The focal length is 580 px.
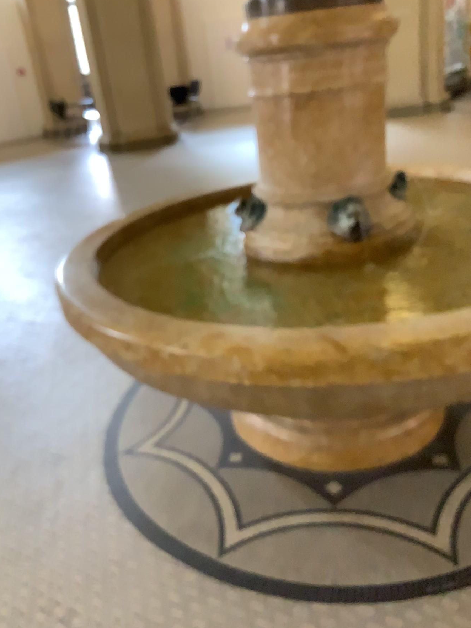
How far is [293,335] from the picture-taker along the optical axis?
136 centimetres

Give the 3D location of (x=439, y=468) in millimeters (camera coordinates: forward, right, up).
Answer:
(2064, 726, -550)

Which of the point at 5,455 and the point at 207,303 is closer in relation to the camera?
the point at 207,303

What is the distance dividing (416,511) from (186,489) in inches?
31.5

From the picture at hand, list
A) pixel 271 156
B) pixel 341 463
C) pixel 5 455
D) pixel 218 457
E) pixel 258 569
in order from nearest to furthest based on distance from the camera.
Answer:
pixel 258 569 → pixel 271 156 → pixel 341 463 → pixel 218 457 → pixel 5 455

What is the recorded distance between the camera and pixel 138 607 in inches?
66.3

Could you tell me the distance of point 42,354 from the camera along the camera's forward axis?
10.8 feet

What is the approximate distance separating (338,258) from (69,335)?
6.91 ft

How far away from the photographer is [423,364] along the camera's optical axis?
51.7 inches

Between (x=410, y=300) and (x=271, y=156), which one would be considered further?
(x=271, y=156)

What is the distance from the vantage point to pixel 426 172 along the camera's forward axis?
2.79 metres

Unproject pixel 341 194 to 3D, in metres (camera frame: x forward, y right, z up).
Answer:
(1.92, 0.35, 0.40)

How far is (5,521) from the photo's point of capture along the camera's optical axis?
2.08 m

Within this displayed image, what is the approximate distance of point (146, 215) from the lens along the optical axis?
8.72ft

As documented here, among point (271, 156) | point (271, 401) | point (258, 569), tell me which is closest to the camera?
point (271, 401)

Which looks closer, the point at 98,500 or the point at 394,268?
the point at 394,268

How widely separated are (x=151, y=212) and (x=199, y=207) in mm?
284

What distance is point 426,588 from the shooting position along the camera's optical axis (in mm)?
1627

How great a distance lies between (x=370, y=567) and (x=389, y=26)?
1625 millimetres

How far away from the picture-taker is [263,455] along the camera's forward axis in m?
2.22

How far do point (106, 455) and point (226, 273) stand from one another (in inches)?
34.8

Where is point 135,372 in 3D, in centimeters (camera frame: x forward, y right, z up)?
(158, -27, -16)

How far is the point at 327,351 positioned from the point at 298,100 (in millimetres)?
894
